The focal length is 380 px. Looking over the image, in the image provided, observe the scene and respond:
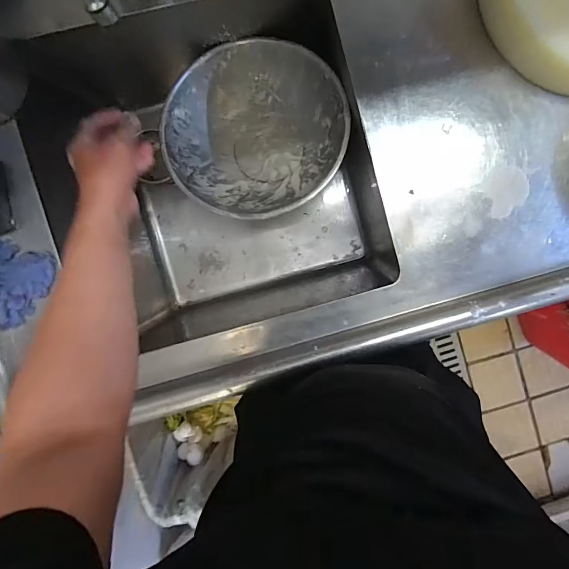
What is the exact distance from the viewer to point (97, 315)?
0.43 metres

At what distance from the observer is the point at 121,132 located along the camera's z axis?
1.580 feet

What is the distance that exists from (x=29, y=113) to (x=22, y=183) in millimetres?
104

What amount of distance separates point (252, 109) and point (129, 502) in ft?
2.86

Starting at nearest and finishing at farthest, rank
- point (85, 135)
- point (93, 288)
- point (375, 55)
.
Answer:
point (93, 288) < point (85, 135) < point (375, 55)

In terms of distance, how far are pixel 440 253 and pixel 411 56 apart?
31.9 cm

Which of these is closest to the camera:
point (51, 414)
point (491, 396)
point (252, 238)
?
point (51, 414)

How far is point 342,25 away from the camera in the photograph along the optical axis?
0.54 m

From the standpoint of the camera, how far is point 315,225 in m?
0.93

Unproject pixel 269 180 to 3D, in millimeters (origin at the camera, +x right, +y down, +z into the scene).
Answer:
(-26, -224, 801)

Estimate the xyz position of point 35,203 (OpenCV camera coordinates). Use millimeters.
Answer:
(-364, -129, 629)

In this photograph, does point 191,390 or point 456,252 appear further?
point 191,390

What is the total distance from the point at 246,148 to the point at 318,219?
241mm

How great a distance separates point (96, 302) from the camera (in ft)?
1.41

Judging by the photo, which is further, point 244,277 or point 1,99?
point 244,277

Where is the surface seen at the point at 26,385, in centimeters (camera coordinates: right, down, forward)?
(-21.4, 8.1, 38.2)

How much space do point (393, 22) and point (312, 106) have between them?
0.24 meters

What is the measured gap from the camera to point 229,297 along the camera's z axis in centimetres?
100.8

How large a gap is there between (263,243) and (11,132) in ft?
1.66

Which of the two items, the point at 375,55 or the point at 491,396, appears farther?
the point at 491,396

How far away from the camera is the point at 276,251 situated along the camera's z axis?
95.7 cm

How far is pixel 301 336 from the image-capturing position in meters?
0.63

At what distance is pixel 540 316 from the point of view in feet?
3.67
